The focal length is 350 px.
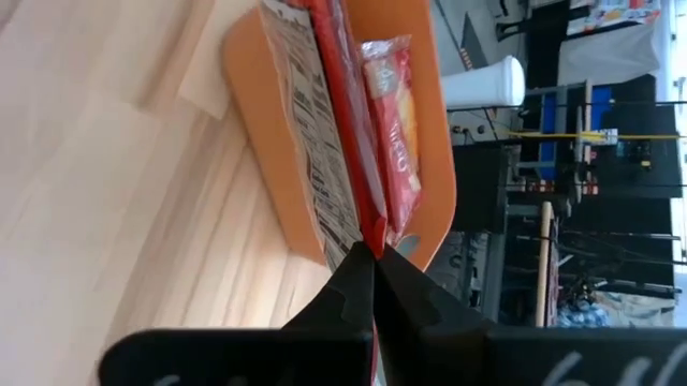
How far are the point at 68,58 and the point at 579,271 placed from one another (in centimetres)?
328.5

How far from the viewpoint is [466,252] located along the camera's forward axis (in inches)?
106.57

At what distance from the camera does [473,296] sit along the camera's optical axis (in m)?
2.673

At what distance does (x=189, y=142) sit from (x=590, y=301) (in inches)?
133.56

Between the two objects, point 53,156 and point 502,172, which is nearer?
point 53,156

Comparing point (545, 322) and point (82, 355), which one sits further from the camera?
point (545, 322)

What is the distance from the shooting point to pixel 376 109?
28.7 centimetres

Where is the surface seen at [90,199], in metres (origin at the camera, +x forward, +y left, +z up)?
(0.215, 0.158, -0.003)

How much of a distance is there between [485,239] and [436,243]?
2.498 meters

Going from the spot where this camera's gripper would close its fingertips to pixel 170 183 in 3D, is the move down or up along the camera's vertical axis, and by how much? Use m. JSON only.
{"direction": "up", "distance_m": 0.027}

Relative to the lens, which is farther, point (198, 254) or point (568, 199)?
point (568, 199)

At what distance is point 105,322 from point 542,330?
10.47 inches

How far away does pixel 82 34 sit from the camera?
21.0 cm

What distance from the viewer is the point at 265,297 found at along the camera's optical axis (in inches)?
13.11

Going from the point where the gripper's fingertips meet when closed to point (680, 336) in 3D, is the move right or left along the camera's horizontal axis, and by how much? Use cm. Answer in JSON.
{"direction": "right", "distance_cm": 2.4}

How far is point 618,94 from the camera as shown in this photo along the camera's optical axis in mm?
3314

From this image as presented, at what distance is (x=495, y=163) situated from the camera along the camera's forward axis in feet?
7.509

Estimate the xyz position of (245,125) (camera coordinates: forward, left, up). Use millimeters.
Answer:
(308, 86, 61)

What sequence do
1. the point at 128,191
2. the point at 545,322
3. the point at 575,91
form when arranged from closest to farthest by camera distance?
the point at 128,191, the point at 545,322, the point at 575,91

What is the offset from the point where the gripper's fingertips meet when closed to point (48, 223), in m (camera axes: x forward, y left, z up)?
(0.090, 0.180, 0.002)

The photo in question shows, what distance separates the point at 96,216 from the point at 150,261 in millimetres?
48

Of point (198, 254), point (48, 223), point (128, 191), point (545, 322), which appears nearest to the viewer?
point (48, 223)

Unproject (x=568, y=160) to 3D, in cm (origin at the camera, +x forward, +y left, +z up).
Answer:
(245.8, -161.6, 24.8)

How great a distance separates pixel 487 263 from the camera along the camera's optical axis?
2.482 meters

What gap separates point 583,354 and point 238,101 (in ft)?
0.977

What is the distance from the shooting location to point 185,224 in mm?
266

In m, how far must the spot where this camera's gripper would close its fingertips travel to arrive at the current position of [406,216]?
0.238
